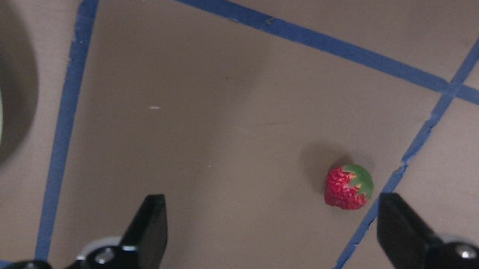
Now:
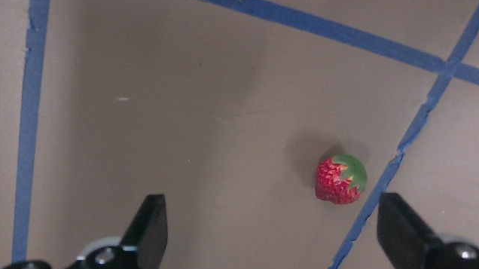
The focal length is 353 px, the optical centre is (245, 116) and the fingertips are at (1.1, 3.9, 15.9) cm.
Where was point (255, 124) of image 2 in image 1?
[273, 134]
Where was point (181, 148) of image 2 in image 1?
[204, 154]
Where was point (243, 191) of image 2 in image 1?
[257, 195]
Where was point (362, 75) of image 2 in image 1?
[373, 93]
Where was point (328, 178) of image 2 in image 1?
[338, 185]
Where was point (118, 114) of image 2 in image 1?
[148, 121]
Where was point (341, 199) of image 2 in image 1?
[349, 205]
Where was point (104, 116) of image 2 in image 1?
[135, 123]
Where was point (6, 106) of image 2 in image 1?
[45, 111]
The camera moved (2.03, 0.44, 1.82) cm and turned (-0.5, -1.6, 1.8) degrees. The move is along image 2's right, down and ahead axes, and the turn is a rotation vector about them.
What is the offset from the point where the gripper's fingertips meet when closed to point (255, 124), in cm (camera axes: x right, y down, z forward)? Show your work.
Match in image 1: (273, 134)
Lens distortion: small
With the camera's turn undone = (273, 134) rotated by (0.5, 1.6, -1.8) degrees = (283, 130)
Disparity in x = 283 − 255 = 28 px
Pixels from centre = 283 − 245 = 38 px
Depth = (focal length × move right − pixels from centre × move ahead) ÷ disparity = (353 × 2.03 − 38 × 1.82) ÷ 28 = (716.59 − 69.16) ÷ 28 = 647.43 ÷ 28 = 23.1 cm
Right of the camera = (x − centre x) × depth ÷ focal length = (255 − 245) × 23.1 ÷ 353 = 0.7 cm
Down from the camera = (y − centre y) × depth ÷ focal length = (124 − 116) × 23.1 ÷ 353 = 0.5 cm
Offset = (right, down, depth) − fingertips = (0.7, 0.5, 23.1) − (1.1, 3.9, 15.9) = (-0.4, -3.4, 7.2) cm
Would closing now pinch that exact spot? no
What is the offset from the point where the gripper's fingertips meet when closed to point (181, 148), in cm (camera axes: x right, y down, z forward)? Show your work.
Match in image 1: (204, 154)
Lens distortion: small
With the camera's turn undone = (204, 154) rotated by (0.5, 1.6, -1.8) degrees = (215, 152)
Disparity in x = 215 − 181 = 34 px
Pixels from centre = 215 − 245 = -30 px
Depth = (focal length × move right − pixels from centre × move ahead) ÷ disparity = (353 × 2.03 − (-30) × 1.82) ÷ 34 = (716.59 − (-54.6)) ÷ 34 = 771.19 ÷ 34 = 22.7 cm
Right of the camera = (x − centre x) × depth ÷ focal length = (181 − 245) × 22.7 ÷ 353 = -4.1 cm
Down from the camera = (y − centre y) × depth ÷ focal length = (148 − 116) × 22.7 ÷ 353 = 2.1 cm
Offset = (right, down, depth) − fingertips = (-4.1, 2.1, 22.7) − (1.1, 3.9, 15.9) = (-5.2, -1.8, 6.8) cm
Would closing now pinch that exact spot? no
